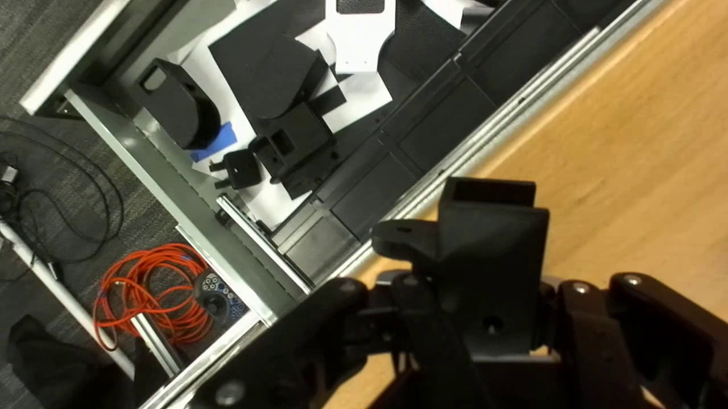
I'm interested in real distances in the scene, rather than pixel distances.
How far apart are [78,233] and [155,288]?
290 mm

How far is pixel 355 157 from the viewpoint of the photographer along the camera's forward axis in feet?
1.31

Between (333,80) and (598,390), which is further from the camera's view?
(333,80)

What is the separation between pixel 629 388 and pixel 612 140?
0.14m

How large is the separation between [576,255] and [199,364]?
0.47 meters

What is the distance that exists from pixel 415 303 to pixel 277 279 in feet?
1.21

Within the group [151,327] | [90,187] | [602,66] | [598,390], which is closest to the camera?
[598,390]

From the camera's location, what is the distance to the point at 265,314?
0.41m

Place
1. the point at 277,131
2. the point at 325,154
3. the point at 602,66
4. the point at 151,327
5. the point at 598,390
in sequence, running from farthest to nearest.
the point at 151,327
the point at 325,154
the point at 277,131
the point at 602,66
the point at 598,390

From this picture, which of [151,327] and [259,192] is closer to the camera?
[259,192]

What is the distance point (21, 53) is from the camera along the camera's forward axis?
48.29 inches

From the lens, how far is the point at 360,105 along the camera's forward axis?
431 millimetres

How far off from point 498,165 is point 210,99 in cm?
35.2

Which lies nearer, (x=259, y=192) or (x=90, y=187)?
(x=259, y=192)

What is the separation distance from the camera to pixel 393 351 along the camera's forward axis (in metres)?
0.11

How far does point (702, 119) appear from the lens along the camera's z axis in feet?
0.60

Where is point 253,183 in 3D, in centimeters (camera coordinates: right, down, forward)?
(-11.9, -2.5, 44.2)

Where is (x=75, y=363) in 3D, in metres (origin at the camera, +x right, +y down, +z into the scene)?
(-0.864, 0.467, 1.243)

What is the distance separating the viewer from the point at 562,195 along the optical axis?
192 mm

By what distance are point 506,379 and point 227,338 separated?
0.47 m

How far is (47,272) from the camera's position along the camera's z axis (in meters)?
1.27

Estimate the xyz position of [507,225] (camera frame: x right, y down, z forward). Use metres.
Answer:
(0.040, 0.005, 0.119)

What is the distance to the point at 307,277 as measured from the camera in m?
0.42
